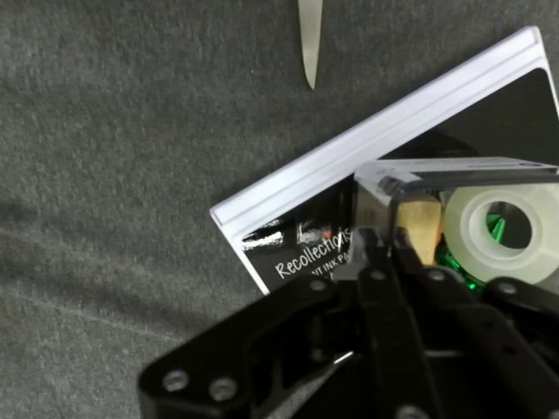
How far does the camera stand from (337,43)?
21.7 centimetres

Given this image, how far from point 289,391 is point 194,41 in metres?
0.166

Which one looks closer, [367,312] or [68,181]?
[367,312]

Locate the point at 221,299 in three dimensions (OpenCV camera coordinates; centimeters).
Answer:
(-3.4, 5.4, 25.5)

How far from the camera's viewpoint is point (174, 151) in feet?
0.734

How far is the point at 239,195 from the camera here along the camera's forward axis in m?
0.229

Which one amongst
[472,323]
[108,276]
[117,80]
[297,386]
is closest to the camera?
[472,323]

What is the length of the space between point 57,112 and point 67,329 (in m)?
0.120

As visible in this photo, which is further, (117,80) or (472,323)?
(117,80)

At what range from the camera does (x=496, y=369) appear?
7.9 cm

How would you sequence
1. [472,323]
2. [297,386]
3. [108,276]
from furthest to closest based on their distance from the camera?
[108,276]
[297,386]
[472,323]

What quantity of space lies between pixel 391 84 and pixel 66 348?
0.234 meters

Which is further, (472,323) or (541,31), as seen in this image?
(541,31)

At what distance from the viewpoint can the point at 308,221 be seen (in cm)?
23.4

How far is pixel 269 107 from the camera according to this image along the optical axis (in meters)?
0.223

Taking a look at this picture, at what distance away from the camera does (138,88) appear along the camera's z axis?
0.211 m

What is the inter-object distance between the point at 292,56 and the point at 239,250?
10.6cm

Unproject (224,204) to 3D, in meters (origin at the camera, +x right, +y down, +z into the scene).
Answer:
(-0.029, -0.003, 0.230)

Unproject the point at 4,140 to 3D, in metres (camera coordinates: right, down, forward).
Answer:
(-0.129, -0.033, 0.211)

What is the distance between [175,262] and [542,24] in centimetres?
24.2

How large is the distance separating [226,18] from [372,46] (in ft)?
0.246

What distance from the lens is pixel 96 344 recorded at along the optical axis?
253 mm

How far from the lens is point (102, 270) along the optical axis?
0.785 ft
